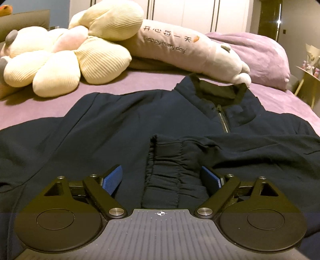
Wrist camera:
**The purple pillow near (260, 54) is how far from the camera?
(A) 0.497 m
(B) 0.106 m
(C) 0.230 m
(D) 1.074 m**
A

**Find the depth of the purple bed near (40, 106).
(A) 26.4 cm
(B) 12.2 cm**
A

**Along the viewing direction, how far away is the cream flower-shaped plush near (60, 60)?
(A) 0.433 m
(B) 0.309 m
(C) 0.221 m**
B

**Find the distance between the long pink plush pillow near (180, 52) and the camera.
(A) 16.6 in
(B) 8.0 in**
A

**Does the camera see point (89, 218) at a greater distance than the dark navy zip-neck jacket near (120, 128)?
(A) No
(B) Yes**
A

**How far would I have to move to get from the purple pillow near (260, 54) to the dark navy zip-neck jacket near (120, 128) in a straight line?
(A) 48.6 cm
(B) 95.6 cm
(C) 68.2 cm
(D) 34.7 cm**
C

